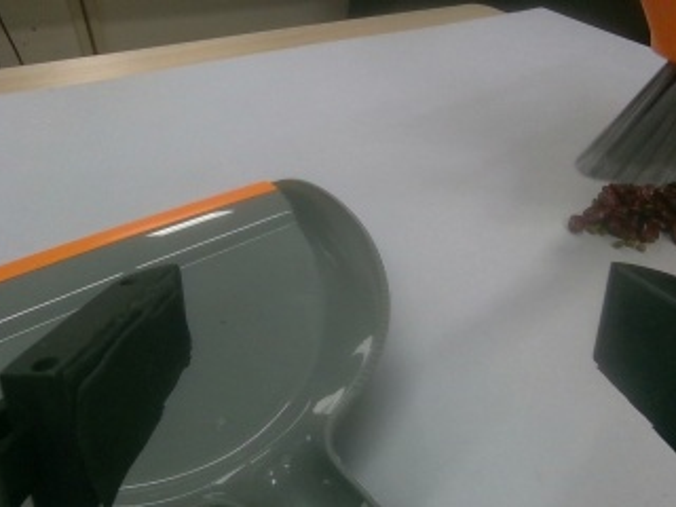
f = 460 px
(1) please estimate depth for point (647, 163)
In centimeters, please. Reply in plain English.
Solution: Measured from the camera, point (647, 163) is 22.3 cm away.
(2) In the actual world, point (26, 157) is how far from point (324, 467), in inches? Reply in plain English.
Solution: The distance from point (26, 157) to point (324, 467) is 9.3 in.
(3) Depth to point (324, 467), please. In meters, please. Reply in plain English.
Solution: The range from the camera to point (324, 467) is 0.150 m.
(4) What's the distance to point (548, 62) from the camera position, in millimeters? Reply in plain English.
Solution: From the viewpoint of this photo, point (548, 62) is 454 mm away.
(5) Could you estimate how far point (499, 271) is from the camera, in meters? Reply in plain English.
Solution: The estimated depth of point (499, 271) from the camera is 0.227 m.
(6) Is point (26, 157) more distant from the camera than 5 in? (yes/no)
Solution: yes
